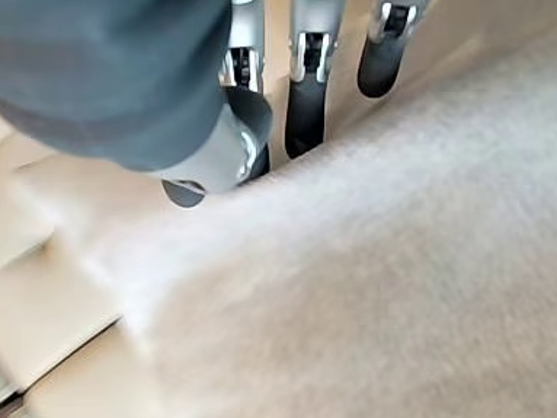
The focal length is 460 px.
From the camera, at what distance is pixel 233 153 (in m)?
0.12

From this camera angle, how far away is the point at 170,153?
0.08m

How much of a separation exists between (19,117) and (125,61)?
16mm

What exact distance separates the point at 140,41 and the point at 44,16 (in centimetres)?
1.2

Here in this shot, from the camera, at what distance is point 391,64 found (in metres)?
0.15

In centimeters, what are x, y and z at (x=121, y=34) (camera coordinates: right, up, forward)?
(-1.7, 1.9, 4.8)

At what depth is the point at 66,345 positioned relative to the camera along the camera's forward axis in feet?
2.44

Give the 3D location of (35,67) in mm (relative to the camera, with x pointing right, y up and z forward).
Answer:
(-26, 15, 47)

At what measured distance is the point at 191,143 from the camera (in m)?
0.09

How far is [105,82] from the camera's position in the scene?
53 millimetres

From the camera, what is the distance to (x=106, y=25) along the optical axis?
45mm

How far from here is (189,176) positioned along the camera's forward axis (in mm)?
111

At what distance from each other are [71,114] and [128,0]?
0.059ft

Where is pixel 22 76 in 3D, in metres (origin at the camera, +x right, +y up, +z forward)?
(-0.028, 0.015, 0.047)

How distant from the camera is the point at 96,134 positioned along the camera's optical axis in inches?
2.48
